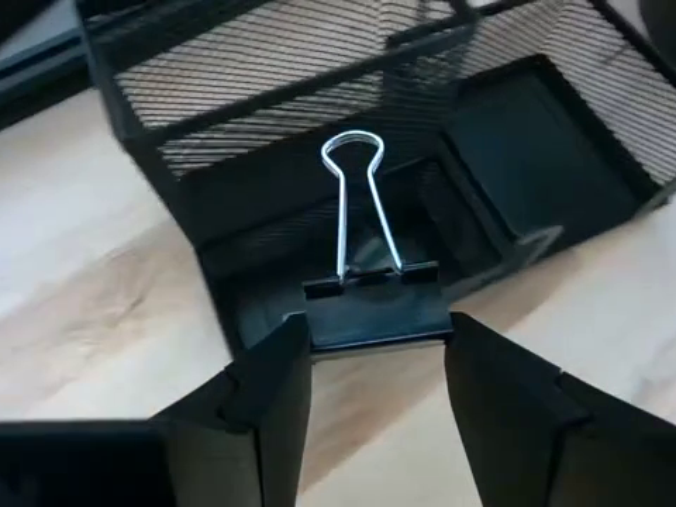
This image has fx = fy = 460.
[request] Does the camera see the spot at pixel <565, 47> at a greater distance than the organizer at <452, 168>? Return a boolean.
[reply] true
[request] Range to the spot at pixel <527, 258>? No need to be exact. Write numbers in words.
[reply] two hundred five millimetres
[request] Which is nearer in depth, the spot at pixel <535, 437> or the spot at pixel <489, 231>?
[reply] the spot at pixel <535, 437>
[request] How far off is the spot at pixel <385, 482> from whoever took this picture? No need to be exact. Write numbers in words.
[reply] one hundred seventy millimetres
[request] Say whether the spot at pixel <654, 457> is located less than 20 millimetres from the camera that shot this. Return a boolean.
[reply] false
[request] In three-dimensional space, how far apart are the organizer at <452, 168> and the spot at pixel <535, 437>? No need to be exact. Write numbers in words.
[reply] one hundred seventy-four millimetres
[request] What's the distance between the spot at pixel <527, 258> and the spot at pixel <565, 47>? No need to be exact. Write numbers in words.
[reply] one hundred thirty-nine millimetres
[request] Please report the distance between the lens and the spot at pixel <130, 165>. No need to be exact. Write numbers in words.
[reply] two hundred twenty-three millimetres
